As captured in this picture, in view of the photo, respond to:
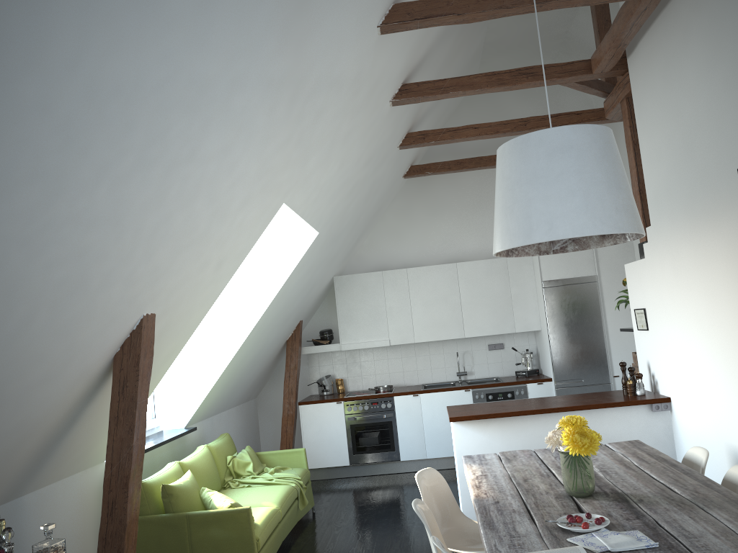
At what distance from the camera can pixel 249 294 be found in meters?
5.83

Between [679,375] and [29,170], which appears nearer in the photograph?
[29,170]

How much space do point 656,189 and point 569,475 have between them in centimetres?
260

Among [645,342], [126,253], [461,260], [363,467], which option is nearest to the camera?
[126,253]

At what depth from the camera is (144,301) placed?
3346 mm

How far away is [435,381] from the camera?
805 centimetres

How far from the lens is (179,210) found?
3.06 meters

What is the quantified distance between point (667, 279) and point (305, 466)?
3599 mm

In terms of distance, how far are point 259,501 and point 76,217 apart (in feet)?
10.5

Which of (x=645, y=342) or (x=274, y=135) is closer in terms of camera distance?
(x=274, y=135)

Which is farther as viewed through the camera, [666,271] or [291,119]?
[666,271]

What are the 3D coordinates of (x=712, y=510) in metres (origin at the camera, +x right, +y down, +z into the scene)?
(1.39, 0.95, 2.59)

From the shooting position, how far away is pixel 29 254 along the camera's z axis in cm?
225

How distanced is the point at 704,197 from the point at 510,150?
171 cm

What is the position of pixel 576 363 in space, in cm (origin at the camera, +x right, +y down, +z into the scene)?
(232, 98, 716)

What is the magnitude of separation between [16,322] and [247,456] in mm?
3689

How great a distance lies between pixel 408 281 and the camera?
25.3 ft

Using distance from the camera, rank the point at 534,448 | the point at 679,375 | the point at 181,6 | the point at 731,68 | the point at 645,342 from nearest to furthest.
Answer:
the point at 181,6 → the point at 731,68 → the point at 679,375 → the point at 534,448 → the point at 645,342

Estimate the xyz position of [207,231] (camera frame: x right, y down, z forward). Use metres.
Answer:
(-0.89, -0.25, 3.52)

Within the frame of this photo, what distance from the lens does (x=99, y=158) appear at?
227 centimetres

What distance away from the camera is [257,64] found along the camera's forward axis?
2.87 meters

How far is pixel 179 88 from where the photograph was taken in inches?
96.1

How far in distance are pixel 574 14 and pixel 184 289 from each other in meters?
5.30
